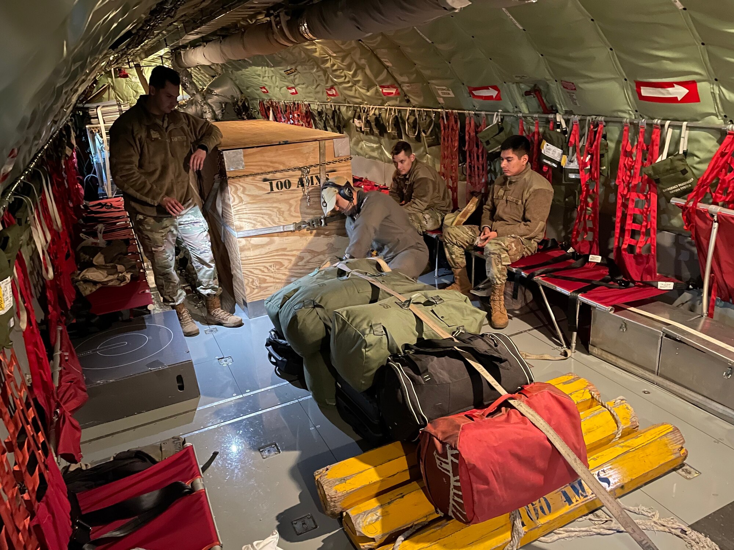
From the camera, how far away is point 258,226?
17.0 feet

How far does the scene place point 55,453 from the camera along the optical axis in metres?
2.61

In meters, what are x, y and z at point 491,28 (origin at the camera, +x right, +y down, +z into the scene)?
(1.12, -2.21, 4.92)

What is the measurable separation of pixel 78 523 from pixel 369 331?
5.13 ft

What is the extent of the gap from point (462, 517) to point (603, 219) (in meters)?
3.59

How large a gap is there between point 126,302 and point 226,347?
3.09 feet

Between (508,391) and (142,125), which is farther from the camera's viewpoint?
(142,125)

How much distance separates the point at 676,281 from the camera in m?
4.25

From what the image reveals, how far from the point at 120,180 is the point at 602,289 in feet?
13.3

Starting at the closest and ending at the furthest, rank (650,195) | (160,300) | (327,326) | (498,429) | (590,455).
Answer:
(498,429), (590,455), (327,326), (650,195), (160,300)

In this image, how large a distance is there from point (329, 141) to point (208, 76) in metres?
9.53

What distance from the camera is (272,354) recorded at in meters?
4.46

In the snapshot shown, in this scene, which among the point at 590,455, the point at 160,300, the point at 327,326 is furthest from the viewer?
the point at 160,300

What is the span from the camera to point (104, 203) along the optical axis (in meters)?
7.75

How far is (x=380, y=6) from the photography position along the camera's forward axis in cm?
356

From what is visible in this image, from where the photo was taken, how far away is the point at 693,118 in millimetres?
3992

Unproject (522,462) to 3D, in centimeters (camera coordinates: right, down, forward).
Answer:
(65, 79, 232)

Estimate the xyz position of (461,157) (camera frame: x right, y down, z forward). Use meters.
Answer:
(1.16, -1.44, 6.72)

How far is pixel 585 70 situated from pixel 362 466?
364 cm

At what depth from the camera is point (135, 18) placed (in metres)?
2.42

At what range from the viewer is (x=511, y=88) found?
18.1ft

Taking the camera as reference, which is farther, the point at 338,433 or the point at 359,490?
the point at 338,433
